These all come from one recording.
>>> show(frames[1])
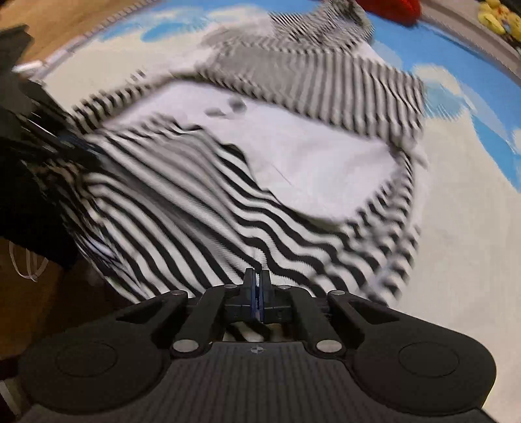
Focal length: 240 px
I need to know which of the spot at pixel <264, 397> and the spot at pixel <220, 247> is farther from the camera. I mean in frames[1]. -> The spot at pixel <220, 247>.
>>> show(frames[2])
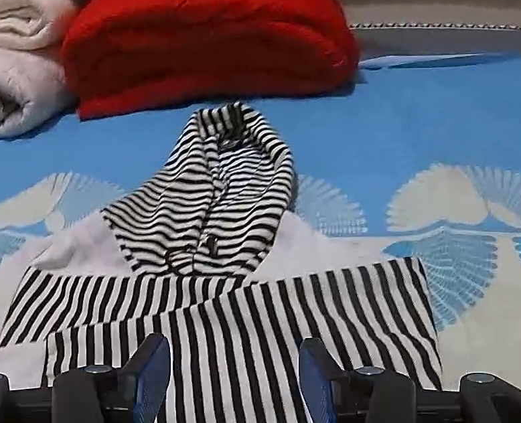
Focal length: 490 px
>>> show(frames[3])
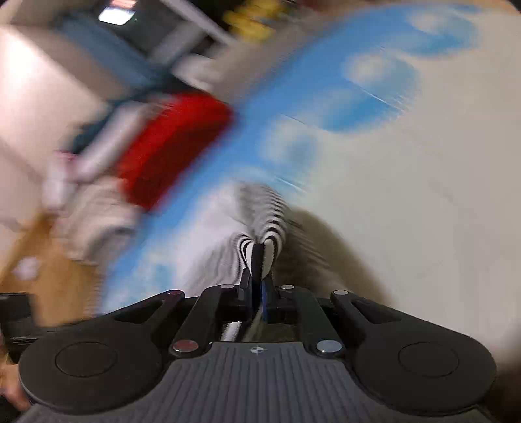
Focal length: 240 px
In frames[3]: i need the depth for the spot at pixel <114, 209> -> 100.4 cm.
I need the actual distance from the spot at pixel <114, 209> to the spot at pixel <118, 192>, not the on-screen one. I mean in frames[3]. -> 8.5 cm.
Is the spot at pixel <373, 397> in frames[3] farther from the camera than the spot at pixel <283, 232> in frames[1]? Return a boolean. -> False
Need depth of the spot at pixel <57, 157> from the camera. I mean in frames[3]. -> 91.4 cm.
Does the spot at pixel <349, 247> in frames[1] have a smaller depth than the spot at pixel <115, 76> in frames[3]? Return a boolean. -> True
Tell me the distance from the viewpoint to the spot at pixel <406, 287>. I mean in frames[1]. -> 20.3 cm.
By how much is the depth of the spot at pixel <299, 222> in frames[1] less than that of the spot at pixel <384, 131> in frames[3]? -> 11.1 cm.
